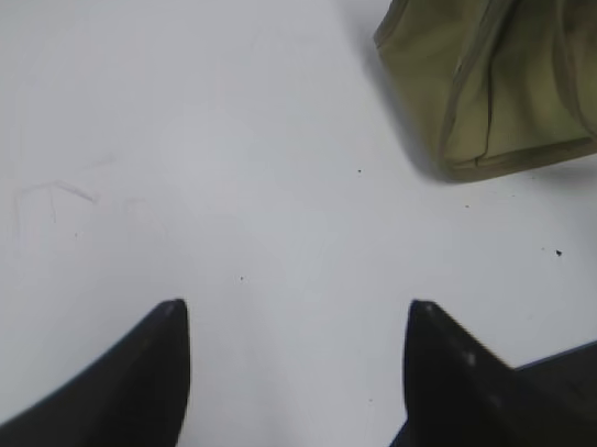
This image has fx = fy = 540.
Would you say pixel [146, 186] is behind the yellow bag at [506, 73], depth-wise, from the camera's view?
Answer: yes
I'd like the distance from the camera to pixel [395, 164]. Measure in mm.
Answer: approximately 413 mm
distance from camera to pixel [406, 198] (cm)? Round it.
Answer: approximately 40 cm
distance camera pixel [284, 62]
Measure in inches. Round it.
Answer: approximately 18 in
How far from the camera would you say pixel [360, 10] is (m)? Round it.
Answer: approximately 0.50 m
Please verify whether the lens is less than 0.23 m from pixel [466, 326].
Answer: no
